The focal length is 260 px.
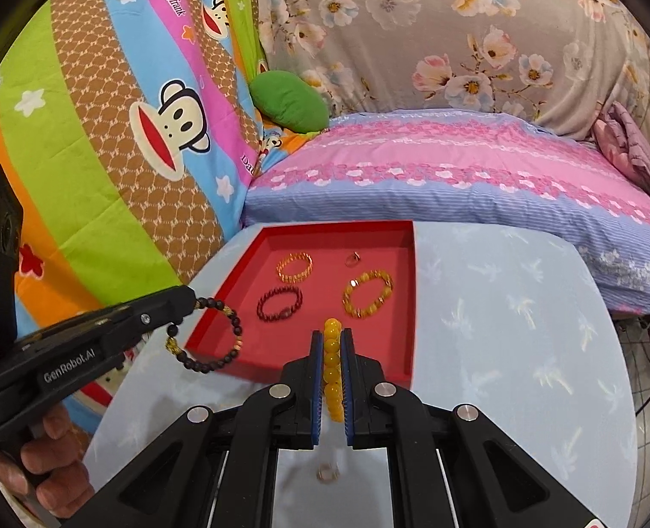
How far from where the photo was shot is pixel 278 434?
2.44 inches

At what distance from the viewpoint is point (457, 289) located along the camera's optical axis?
0.303 metres

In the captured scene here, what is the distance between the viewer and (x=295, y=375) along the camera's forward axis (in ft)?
0.280

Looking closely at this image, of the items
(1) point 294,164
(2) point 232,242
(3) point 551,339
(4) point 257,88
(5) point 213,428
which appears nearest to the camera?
(5) point 213,428

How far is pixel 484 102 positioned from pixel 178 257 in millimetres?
1247

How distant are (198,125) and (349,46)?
2.719ft

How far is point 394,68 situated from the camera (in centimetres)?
87.5

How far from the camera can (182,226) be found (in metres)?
0.434

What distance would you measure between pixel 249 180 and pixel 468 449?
665mm

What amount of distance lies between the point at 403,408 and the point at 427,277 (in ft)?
0.947

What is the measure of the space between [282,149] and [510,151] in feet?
2.275

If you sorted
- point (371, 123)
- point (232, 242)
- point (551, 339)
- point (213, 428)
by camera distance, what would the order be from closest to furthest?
point (213, 428)
point (551, 339)
point (232, 242)
point (371, 123)

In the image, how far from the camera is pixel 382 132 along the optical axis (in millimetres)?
829

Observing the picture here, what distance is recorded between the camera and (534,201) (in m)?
0.370

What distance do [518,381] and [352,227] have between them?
11.87 inches

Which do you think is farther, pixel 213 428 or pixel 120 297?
pixel 120 297

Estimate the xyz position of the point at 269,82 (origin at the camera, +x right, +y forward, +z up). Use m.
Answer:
(-0.207, 0.789, 0.662)

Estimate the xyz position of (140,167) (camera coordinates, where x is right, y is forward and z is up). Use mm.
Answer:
(-323, 360, 172)

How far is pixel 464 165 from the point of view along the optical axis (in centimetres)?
52.3

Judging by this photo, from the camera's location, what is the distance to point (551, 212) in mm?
353

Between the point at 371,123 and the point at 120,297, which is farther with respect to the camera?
the point at 371,123

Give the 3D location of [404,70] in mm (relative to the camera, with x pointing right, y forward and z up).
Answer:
(325, 869, 823)
